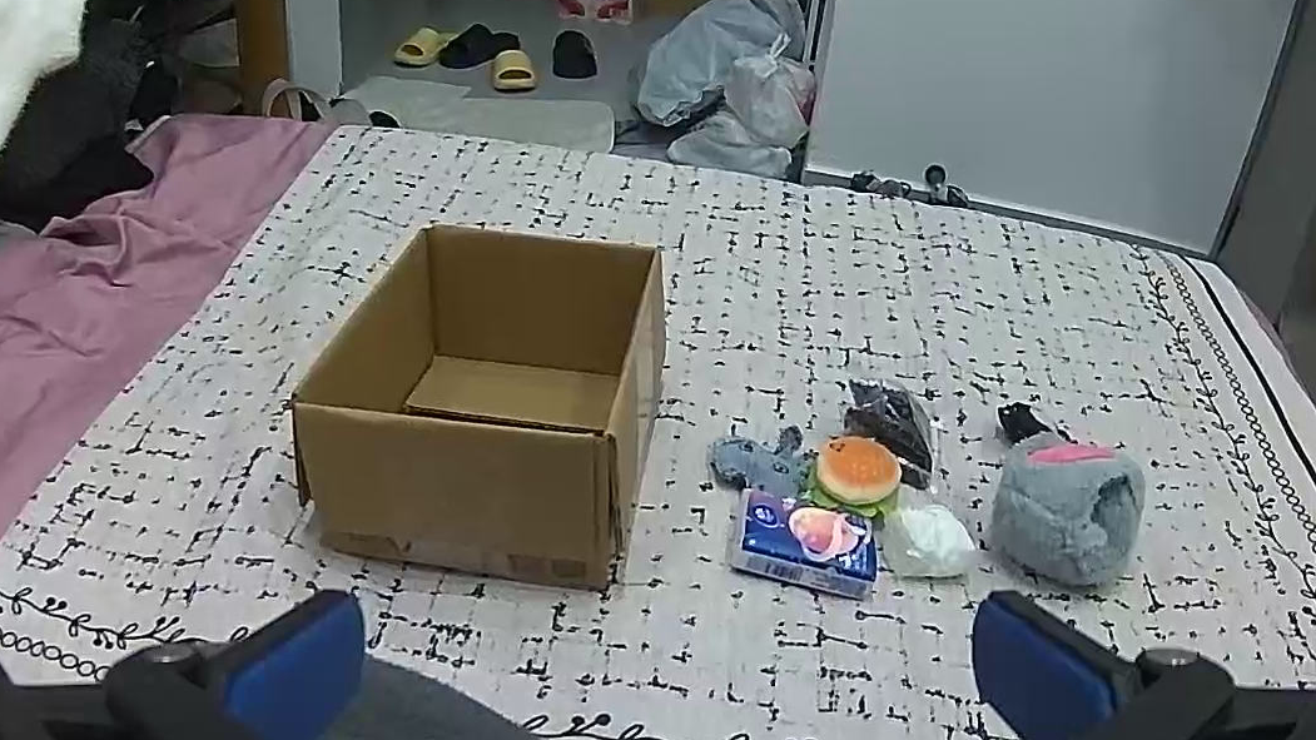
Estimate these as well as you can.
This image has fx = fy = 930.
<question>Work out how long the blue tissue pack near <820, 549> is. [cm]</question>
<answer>approximately 7.5 cm</answer>
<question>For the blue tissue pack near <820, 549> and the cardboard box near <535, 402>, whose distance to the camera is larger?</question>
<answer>the cardboard box</answer>
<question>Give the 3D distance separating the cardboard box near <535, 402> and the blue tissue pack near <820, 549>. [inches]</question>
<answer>approximately 8.2 in</answer>
